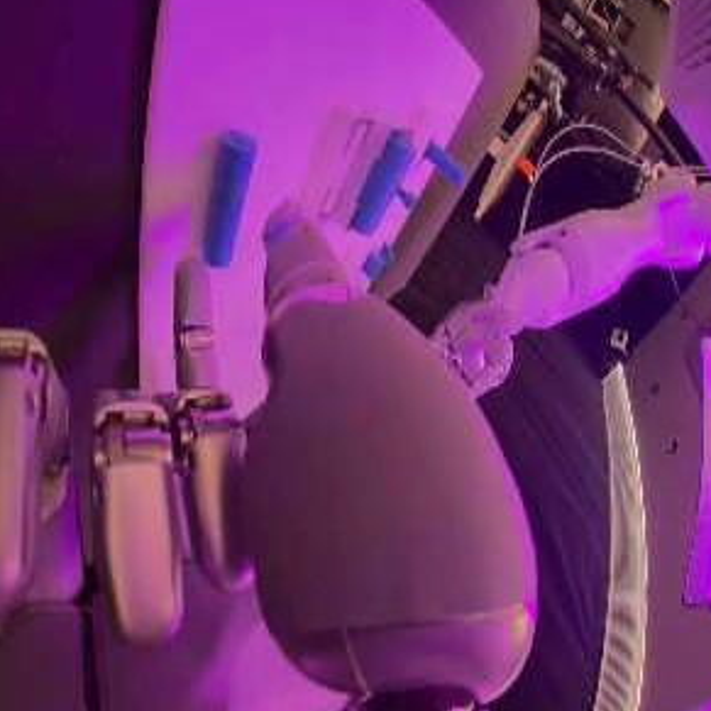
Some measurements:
Looking at this photo, what's the depth of the bar located at 228,196?
roughly 11.7 centimeters
Looking at this photo, what's the depth of the board located at 294,45?
roughly 11.2 centimeters
Looking at this photo, what's the depth of the surface at 419,91?
roughly 22.8 centimeters
Looking at this photo, what's the depth of the surface at 167,228?
roughly 11.5 centimeters
Looking at this photo, what's the depth of the surface at 130,67?
roughly 6.6 centimeters
